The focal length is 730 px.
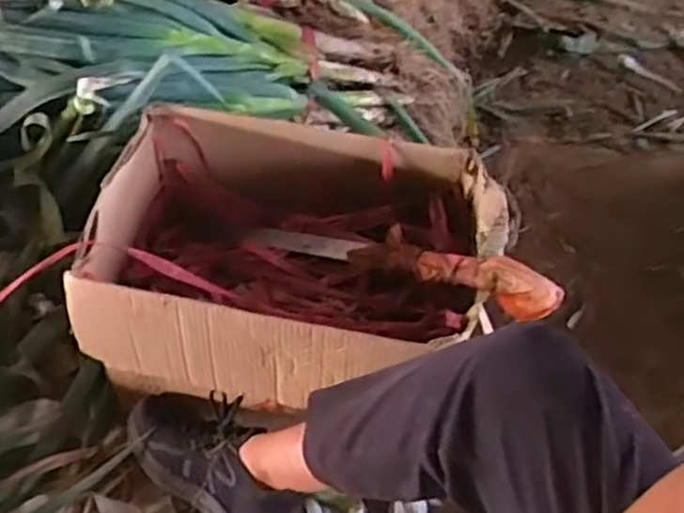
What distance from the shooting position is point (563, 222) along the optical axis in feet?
3.950

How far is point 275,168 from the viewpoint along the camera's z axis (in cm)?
93.8

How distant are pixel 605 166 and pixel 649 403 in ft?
1.105

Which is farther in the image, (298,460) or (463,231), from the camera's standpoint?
(463,231)

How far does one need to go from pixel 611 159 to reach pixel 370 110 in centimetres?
36.8

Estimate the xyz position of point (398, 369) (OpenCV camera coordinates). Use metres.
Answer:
(0.050, 0.100, 0.645)

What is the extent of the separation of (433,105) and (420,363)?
2.305ft

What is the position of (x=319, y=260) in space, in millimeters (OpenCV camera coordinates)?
(-28, 5, 902)

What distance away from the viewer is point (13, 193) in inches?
40.11

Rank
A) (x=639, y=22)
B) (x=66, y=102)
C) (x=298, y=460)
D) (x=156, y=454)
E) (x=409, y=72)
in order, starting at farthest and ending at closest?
1. (x=639, y=22)
2. (x=409, y=72)
3. (x=66, y=102)
4. (x=156, y=454)
5. (x=298, y=460)

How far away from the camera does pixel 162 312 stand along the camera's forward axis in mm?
719

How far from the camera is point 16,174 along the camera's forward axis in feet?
3.237

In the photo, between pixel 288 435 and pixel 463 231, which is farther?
pixel 463 231

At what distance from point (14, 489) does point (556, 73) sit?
1.263 metres

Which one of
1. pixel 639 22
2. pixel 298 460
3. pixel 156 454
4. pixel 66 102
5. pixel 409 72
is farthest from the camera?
pixel 639 22

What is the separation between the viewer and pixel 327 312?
798mm

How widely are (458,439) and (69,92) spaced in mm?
666

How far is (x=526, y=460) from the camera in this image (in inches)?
20.28

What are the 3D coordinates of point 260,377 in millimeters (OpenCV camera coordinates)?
(-85, 126, 759)

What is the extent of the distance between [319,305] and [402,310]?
94mm

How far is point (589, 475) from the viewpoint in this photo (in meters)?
0.496

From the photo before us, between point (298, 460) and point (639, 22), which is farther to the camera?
point (639, 22)

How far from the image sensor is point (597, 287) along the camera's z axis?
1066 mm
